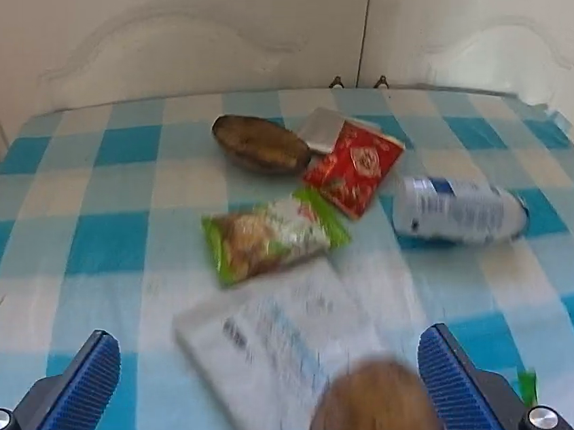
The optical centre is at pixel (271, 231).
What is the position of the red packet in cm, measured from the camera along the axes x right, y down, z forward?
[5.7, -3.1, 29.4]
